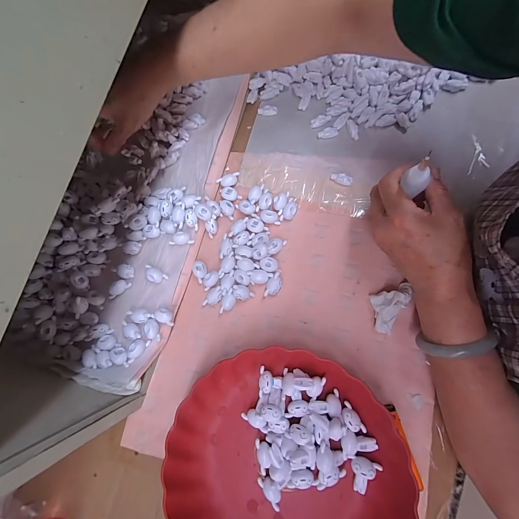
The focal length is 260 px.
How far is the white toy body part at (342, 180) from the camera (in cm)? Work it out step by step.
Edges: (330, 174), (352, 182)
Real size ~ 3.1 cm
Size in the image = sqrt((352 - 330)**2 + (182 - 174)**2) = 23 px
Distance = focal length * real size / size in the image = 260 * 3.1 / 23 = 35.0 cm
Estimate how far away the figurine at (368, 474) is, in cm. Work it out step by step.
Edges: (363, 456), (363, 494)
Real size ~ 4.1 cm
Size in the image = 494 - 456 = 38 px
Distance = focal length * real size / size in the image = 260 * 4.1 / 38 = 28.1 cm
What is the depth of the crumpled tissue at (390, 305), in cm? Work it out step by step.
Edges: (407, 282), (377, 331)
Real size ~ 6.9 cm
Size in the image = sqrt((407 - 377)**2 + (331 - 282)**2) = 57 px
Distance = focal length * real size / size in the image = 260 * 6.9 / 57 = 31.5 cm
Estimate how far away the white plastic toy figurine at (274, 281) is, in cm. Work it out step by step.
Edges: (278, 269), (267, 296)
Real size ~ 3.9 cm
Size in the image = sqrt((278 - 267)**2 + (296 - 269)**2) = 29 px
Distance = focal length * real size / size in the image = 260 * 3.9 / 29 = 35.0 cm
